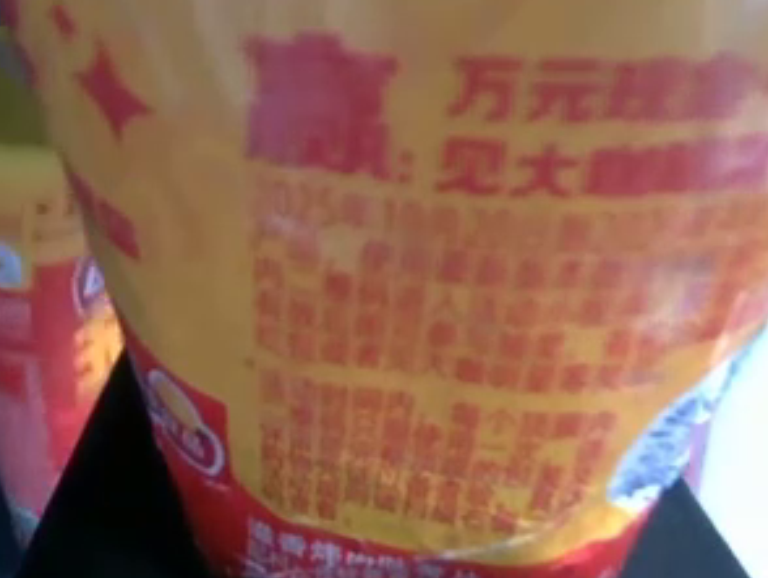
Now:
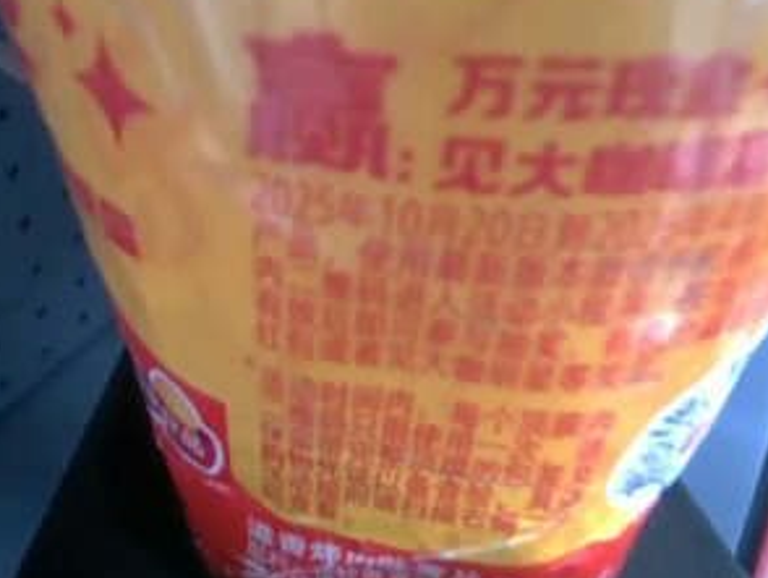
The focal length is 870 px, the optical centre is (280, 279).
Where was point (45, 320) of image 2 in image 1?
out of view
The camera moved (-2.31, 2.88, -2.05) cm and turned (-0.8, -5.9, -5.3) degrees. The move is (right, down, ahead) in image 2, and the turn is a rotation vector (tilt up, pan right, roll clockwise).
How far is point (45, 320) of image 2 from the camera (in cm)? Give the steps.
Same point in image 1: out of view, so can't triangulate
Depth by eye ≈ 36.7 cm
